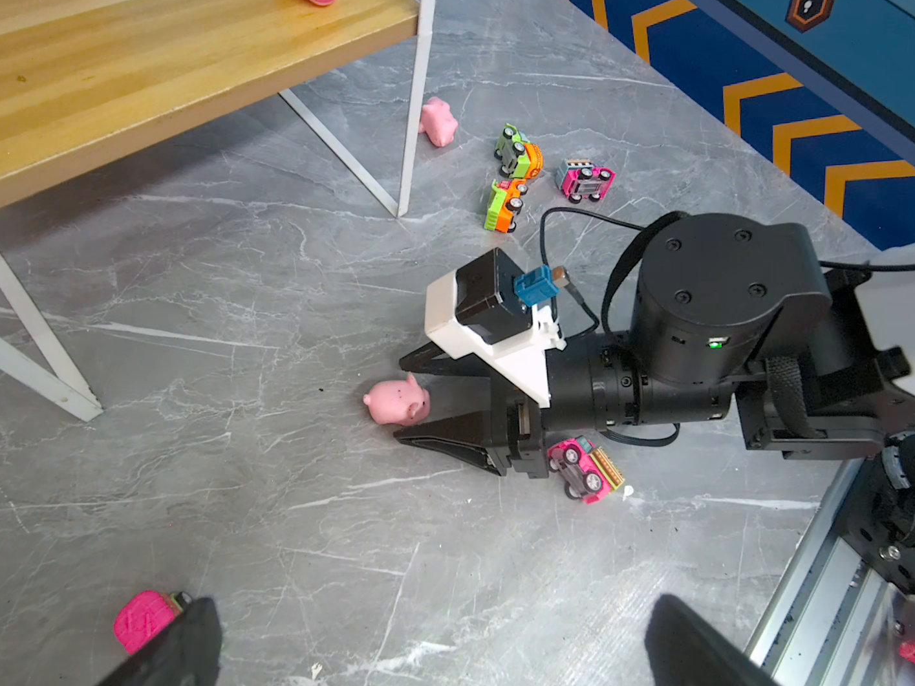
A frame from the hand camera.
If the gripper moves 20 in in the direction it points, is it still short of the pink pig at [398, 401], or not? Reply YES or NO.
NO
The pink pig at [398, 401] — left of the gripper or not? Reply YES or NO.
YES
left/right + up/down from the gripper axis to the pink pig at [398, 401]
left by 0.9 in, then down by 2.7 in
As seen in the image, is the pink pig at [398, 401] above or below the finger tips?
above
